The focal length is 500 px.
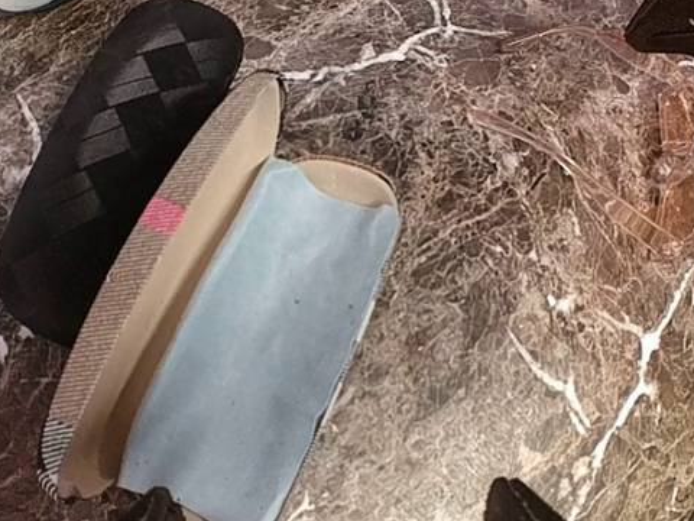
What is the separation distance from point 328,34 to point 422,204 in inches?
4.18

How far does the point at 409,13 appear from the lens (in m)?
0.266

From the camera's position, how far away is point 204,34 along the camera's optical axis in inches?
7.59

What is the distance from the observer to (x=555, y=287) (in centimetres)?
24.0

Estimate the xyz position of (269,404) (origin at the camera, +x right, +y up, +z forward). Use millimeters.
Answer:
(-28, -53, 178)

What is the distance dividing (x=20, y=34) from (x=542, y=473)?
0.350 metres

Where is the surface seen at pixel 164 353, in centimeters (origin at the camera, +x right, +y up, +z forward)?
(-6.3, -3.2, 16.2)

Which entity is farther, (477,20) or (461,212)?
(477,20)

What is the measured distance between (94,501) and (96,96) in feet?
0.527

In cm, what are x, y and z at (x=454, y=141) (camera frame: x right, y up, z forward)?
(5.6, 6.1, 24.8)

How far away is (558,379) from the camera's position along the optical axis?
227 mm

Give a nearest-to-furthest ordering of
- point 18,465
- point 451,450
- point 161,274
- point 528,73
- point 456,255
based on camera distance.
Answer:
point 161,274
point 18,465
point 451,450
point 456,255
point 528,73

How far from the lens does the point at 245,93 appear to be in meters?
0.146

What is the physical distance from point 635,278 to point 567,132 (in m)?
0.095

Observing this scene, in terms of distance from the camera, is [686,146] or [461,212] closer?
[461,212]

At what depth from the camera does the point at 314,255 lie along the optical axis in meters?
0.201

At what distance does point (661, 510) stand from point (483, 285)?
0.583ft

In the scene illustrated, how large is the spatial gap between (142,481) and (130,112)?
5.29 inches

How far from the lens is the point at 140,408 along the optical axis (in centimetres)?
15.3

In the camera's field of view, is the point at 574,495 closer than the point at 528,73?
Yes

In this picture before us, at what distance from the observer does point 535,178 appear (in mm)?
255

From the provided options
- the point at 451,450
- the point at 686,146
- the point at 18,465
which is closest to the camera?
the point at 18,465

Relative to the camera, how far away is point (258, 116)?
0.165 meters
